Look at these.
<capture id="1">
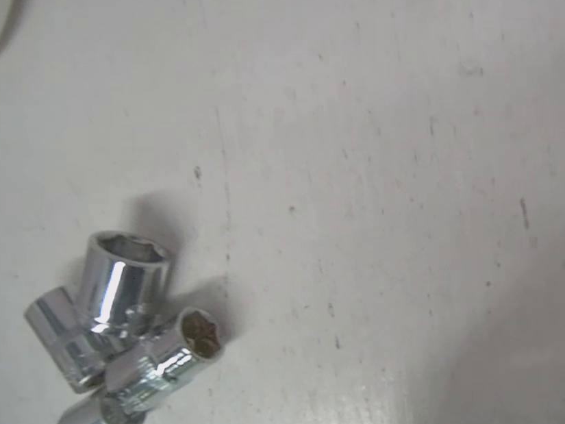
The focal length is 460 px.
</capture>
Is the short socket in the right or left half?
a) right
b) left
b)

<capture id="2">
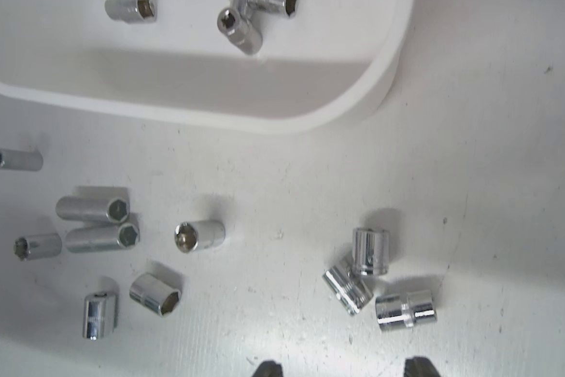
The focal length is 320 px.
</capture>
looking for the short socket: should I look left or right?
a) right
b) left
a)

